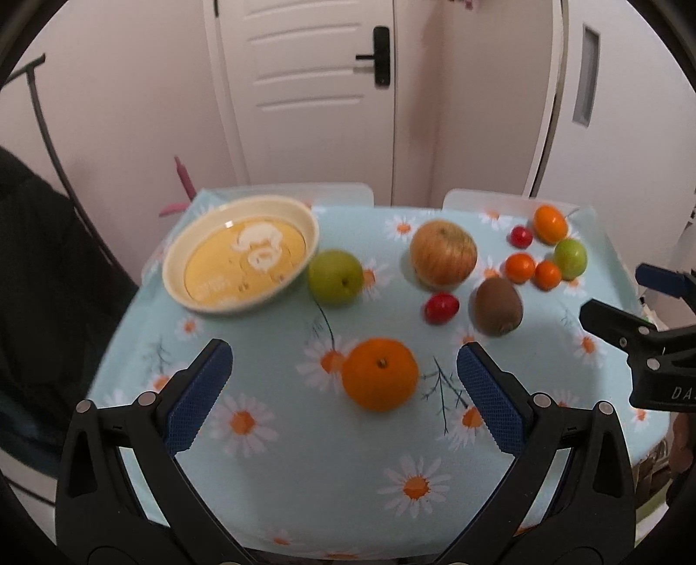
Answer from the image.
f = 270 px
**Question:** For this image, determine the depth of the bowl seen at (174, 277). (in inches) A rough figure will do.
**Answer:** approx. 11in

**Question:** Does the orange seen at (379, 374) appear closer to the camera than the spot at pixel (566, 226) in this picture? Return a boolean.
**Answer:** true

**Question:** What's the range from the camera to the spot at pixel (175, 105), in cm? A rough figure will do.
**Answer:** approx. 72cm

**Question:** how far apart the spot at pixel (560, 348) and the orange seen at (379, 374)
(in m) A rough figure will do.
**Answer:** approx. 0.20m

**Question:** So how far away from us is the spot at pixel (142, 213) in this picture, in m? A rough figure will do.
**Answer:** approx. 0.67m

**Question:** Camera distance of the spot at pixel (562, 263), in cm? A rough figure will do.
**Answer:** approx. 26cm

